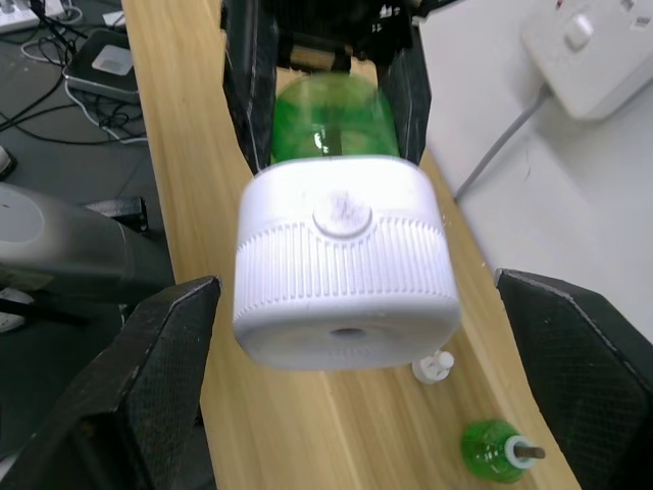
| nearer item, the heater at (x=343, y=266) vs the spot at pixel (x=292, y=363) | The heater at (x=343, y=266) |
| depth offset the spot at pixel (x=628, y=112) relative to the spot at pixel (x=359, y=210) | 0.17 m |
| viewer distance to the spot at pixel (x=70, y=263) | 0.38 m |
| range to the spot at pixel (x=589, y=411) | 0.07 m |
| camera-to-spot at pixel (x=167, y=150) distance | 0.38 m |
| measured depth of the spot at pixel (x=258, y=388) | 0.31 m |
